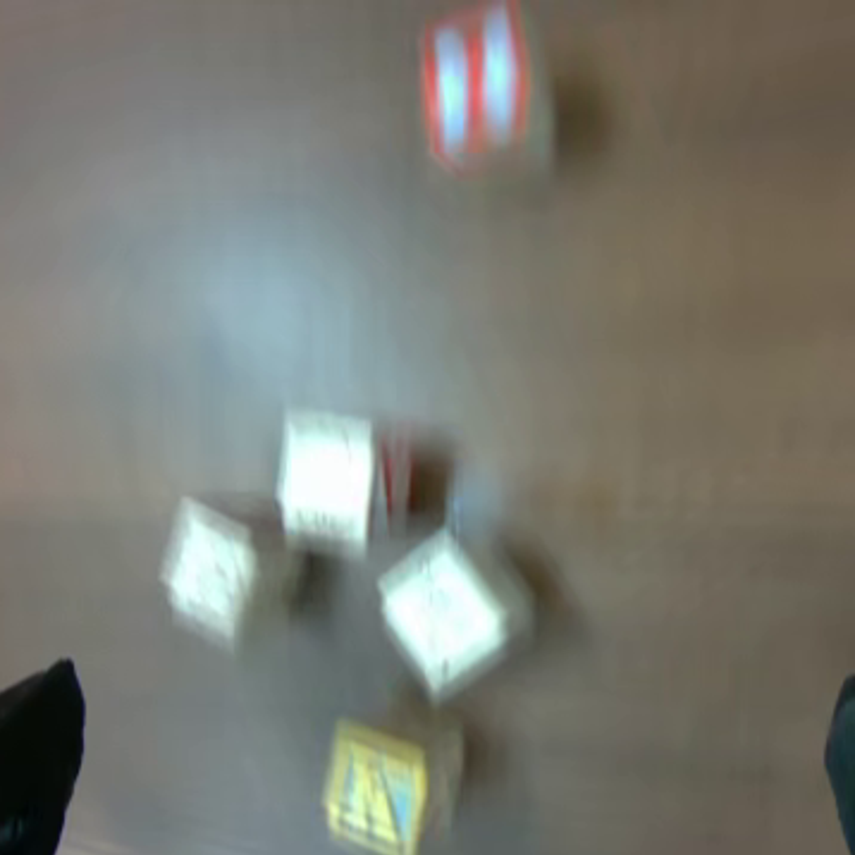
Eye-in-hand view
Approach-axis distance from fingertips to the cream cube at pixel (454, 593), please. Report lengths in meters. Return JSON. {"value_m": 0.110}
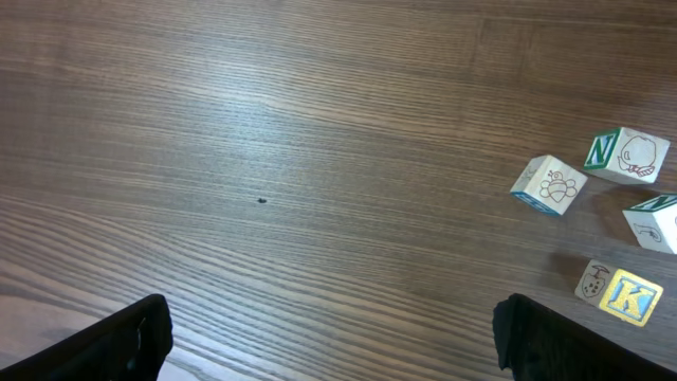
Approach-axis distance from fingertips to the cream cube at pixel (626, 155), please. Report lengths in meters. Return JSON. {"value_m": 0.138}
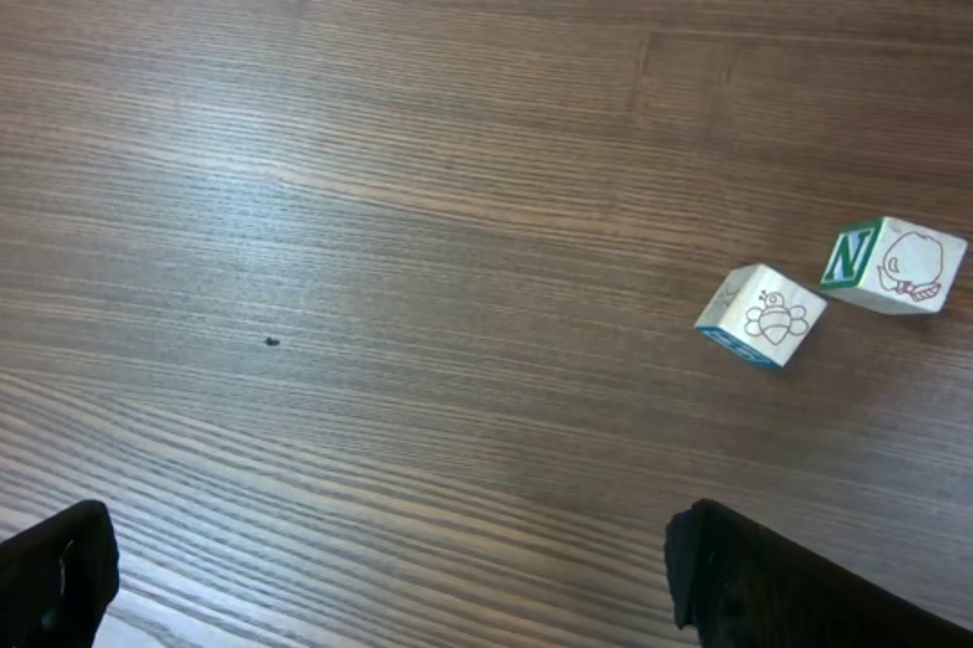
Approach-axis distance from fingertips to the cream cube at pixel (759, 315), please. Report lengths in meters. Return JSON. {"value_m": 0.136}
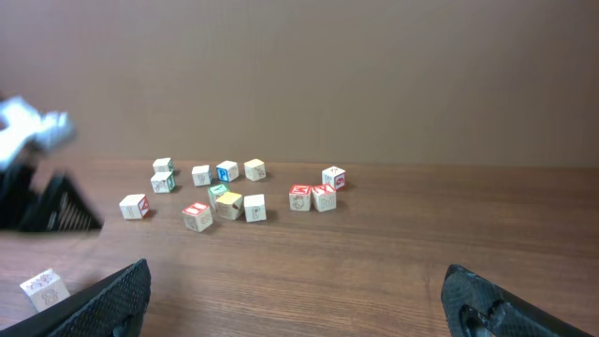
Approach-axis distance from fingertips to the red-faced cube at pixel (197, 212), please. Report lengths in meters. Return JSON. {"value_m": 0.301}
